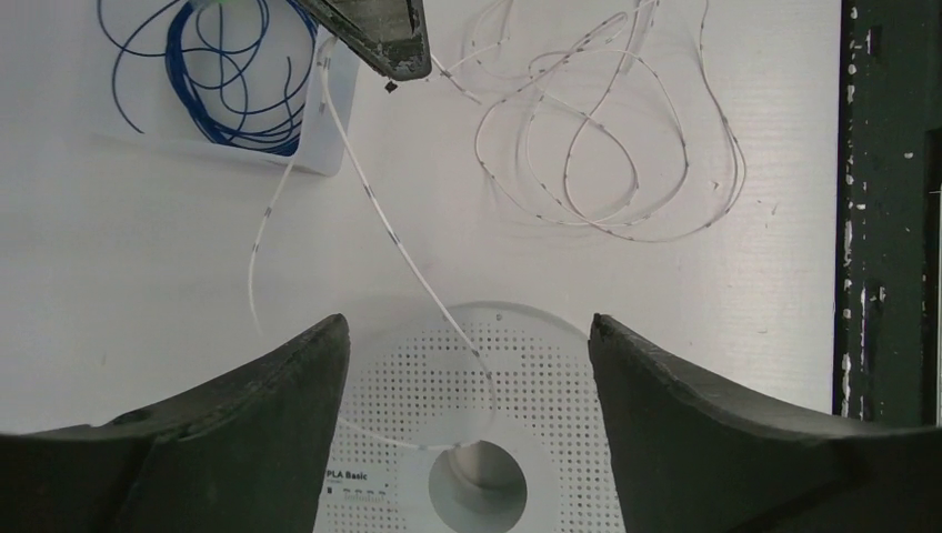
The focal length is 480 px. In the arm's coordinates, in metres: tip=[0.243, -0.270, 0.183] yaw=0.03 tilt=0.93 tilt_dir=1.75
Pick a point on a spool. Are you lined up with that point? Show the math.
Spool: pixel (578, 444)
Going straight down, the gripper lands at: (508, 307)
Gap right in the image ~ 0.036 m
Gap up in the image ~ -0.071 m
Image right, in the arm's axes = (cos(yaw), sin(yaw)) = (cos(0.03), sin(0.03)) = (1.000, 0.030)
Image up, in the arm's axes = (-sin(yaw), cos(yaw)) = (-0.030, 1.000)
Move = gap right * image right + gap up * image up = 0.036 * (1.000, 0.030) + (-0.071) * (-0.030, 1.000) = (0.038, -0.070) m
Goal = tip + move = (0.243, -0.270) + (0.038, -0.070) = (0.281, -0.340) m
Distance to move = sqrt(0.038**2 + (-0.070)**2) = 0.080 m
Lined up (within 0.02 m)? 0.080 >= 0.02, so no
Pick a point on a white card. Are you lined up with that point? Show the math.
White card: pixel (322, 156)
Going straight down, the gripper lands at: (508, 307)
Gap right in the image ~ -0.137 m
Gap up in the image ~ 0.103 m
Image right, in the arm's axes = (cos(yaw), sin(yaw)) = (cos(0.03), sin(0.03)) = (1.000, 0.030)
Image up, in the arm's axes = (-sin(yaw), cos(yaw)) = (-0.030, 1.000)
Move = gap right * image right + gap up * image up = -0.137 * (1.000, 0.030) + 0.103 * (-0.030, 1.000) = (-0.140, 0.099) m
Goal = tip + move = (0.243, -0.270) + (-0.140, 0.099) = (0.103, -0.171) m
Distance to move = sqrt((-0.140)**2 + 0.099**2) = 0.171 m
Lined up (within 0.02 m)? 0.171 >= 0.02, so no
